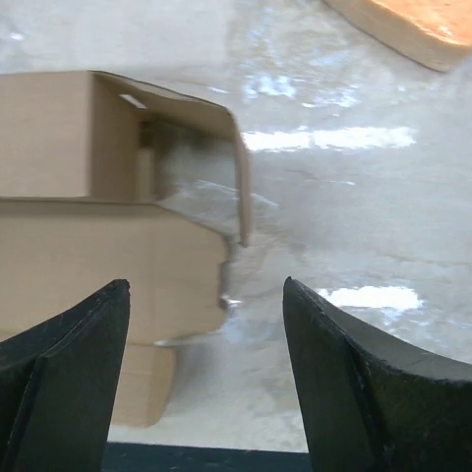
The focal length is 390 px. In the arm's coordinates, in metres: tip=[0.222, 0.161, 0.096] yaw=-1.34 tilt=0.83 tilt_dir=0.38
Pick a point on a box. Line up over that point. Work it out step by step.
Box: pixel (44, 159)
Where the gripper would land: (229, 263)
Offset right in the picture ≈ -0.060 m
Offset up in the picture ≈ 0.049 m
Picture right, in the arm's axes = (cos(yaw), sin(yaw)) = (cos(-1.34), sin(-1.34)) = (0.229, -0.973)
Picture up, in the arm's axes = (-sin(yaw), cos(yaw)) = (0.973, 0.229)
Move = offset right * picture right + offset up * picture up = -0.060 * (0.229, -0.973) + 0.049 * (0.973, 0.229) = (0.034, 0.070) m
Goal = tip + move = (0.222, 0.161) + (0.034, 0.070) = (0.256, 0.231) m
Distance to move = sqrt(0.034^2 + 0.070^2) = 0.078 m
Already lined up (within 0.02 m)? 0.078 >= 0.02, so no
